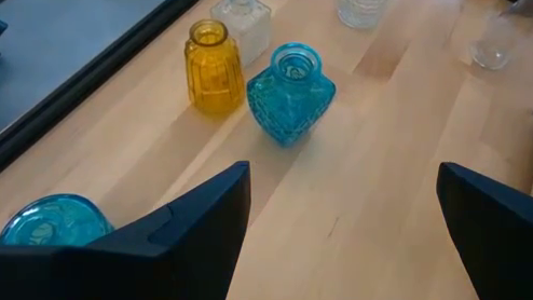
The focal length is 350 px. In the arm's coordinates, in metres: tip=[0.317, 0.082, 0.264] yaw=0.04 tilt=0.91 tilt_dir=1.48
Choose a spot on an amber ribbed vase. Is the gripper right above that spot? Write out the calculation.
Amber ribbed vase: pixel (214, 68)
Going straight down, the gripper lands at: (276, 279)
Offset right in the image ≈ -0.080 m
Offset up in the image ≈ 0.185 m
Image right, in the arm's axes = (cos(yaw), sin(yaw)) = (cos(0.04), sin(0.04)) = (0.999, 0.040)
Image up, in the arm's axes = (-sin(yaw), cos(yaw)) = (-0.040, 0.999)
Move = offset right * image right + offset up * image up = -0.080 * (0.999, 0.040) + 0.185 * (-0.040, 0.999) = (-0.087, 0.182) m
Target = tip + move = (0.317, 0.082) + (-0.087, 0.182) = (0.230, 0.264) m
Distance to move = sqrt((-0.087)^2 + 0.182^2) = 0.202 m
Lined up (within 0.02 m)? 0.202 >= 0.02, so no
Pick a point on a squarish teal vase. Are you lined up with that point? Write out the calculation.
Squarish teal vase: pixel (290, 94)
Going straight down, the gripper lands at: (276, 279)
Offset right in the image ≈ -0.002 m
Offset up in the image ≈ 0.147 m
Image right, in the arm's axes = (cos(yaw), sin(yaw)) = (cos(0.04), sin(0.04)) = (0.999, 0.040)
Image up, in the arm's axes = (-sin(yaw), cos(yaw)) = (-0.040, 0.999)
Move = offset right * image right + offset up * image up = -0.002 * (0.999, 0.040) + 0.147 * (-0.040, 0.999) = (-0.008, 0.147) m
Target = tip + move = (0.317, 0.082) + (-0.008, 0.147) = (0.309, 0.229) m
Distance to move = sqrt((-0.008)^2 + 0.147^2) = 0.147 m
Lined up (within 0.02 m)? 0.147 >= 0.02, so no
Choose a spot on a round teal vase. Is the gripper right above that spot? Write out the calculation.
Round teal vase: pixel (45, 222)
Going straight down, the gripper lands at: (276, 279)
Offset right in the image ≈ -0.179 m
Offset up in the image ≈ 0.024 m
Image right, in the arm's axes = (cos(yaw), sin(yaw)) = (cos(0.04), sin(0.04)) = (0.999, 0.040)
Image up, in the arm's axes = (-sin(yaw), cos(yaw)) = (-0.040, 0.999)
Move = offset right * image right + offset up * image up = -0.179 * (0.999, 0.040) + 0.024 * (-0.040, 0.999) = (-0.180, 0.017) m
Target = tip + move = (0.317, 0.082) + (-0.180, 0.017) = (0.137, 0.099) m
Distance to move = sqrt((-0.180)^2 + 0.017^2) = 0.181 m
Lined up (within 0.02 m)? 0.181 >= 0.02, so no
